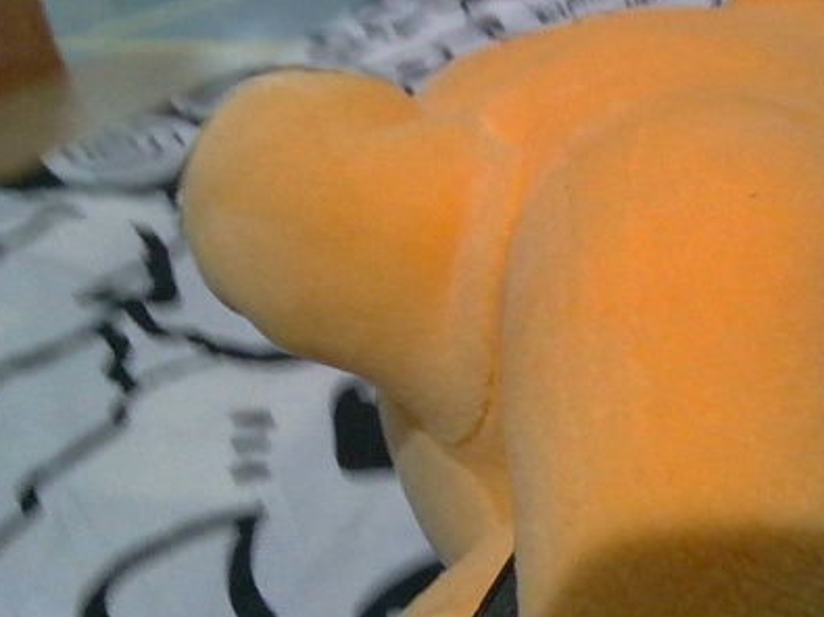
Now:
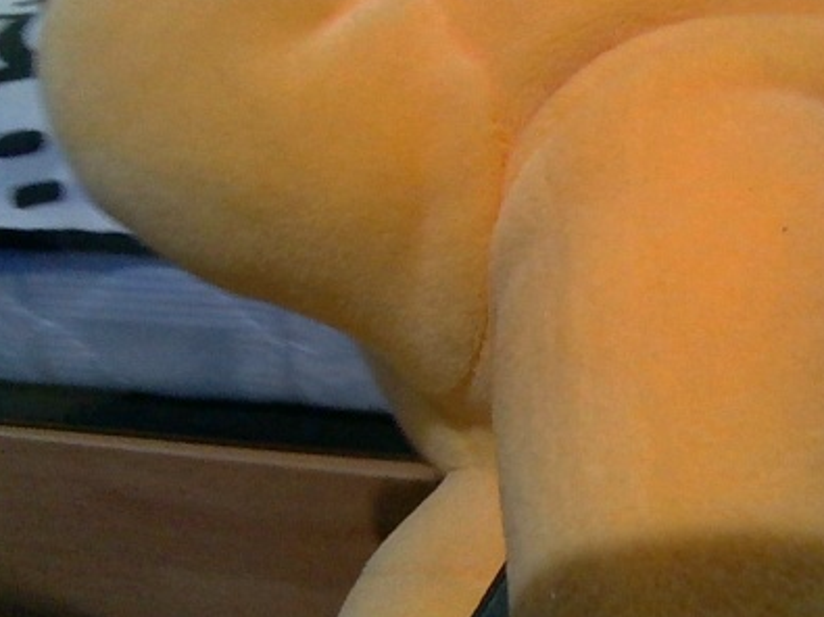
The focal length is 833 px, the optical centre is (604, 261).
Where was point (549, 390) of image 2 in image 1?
moved
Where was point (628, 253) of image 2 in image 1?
moved
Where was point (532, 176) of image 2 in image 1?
moved
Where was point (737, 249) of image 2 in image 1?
moved
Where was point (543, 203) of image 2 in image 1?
moved
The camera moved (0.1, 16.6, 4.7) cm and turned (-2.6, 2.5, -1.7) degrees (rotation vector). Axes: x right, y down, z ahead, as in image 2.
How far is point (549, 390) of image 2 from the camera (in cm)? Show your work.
Same point in image 1: it moved, so can't triangulate
Depth by eye ~ 6.4 cm
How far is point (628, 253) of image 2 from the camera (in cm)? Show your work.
Same point in image 1: it moved, so can't triangulate
Depth by eye ~ 6.4 cm
